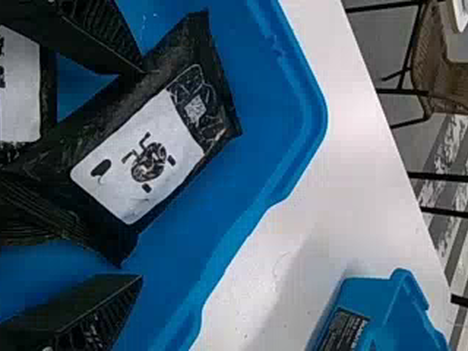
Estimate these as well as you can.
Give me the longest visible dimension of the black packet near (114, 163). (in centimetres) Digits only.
12.1
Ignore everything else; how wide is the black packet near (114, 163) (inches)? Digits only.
2.9
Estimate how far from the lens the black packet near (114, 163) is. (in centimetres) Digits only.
15.9
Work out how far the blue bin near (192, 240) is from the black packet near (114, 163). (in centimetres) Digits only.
6.4
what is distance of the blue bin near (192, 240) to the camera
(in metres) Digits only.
0.191
